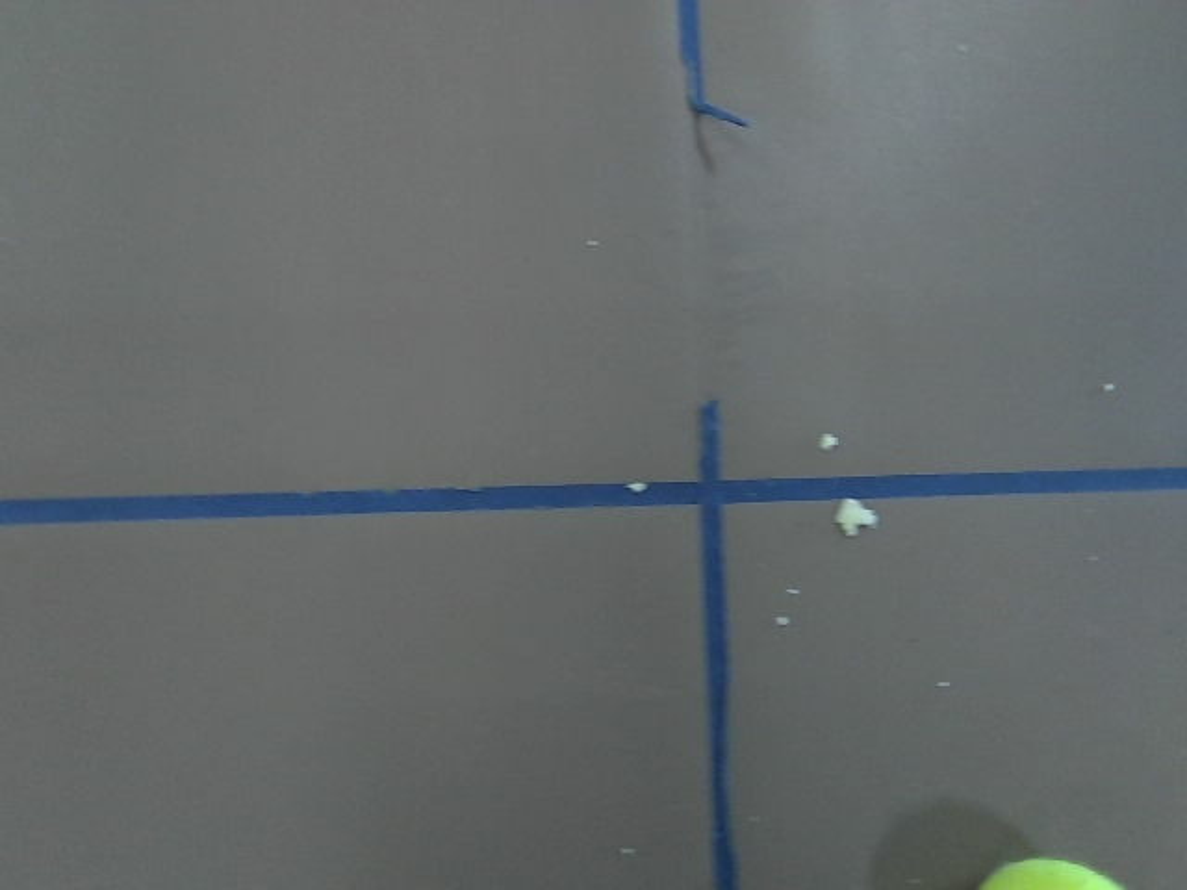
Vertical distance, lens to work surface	359 mm
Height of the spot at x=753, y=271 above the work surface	0 mm
